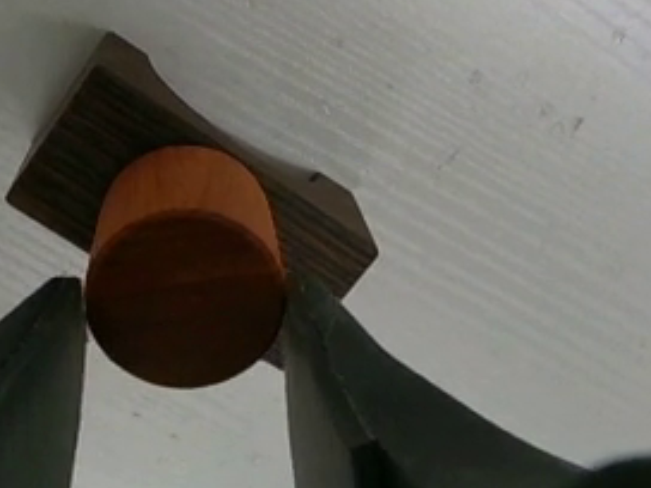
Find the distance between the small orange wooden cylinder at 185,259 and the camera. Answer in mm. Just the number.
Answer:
132
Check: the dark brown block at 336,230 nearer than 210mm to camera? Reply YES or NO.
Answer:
YES
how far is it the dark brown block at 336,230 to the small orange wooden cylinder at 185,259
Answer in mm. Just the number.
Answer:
40
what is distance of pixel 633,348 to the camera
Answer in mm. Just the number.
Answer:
219
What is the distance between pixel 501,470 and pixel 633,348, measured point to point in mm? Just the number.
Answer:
153
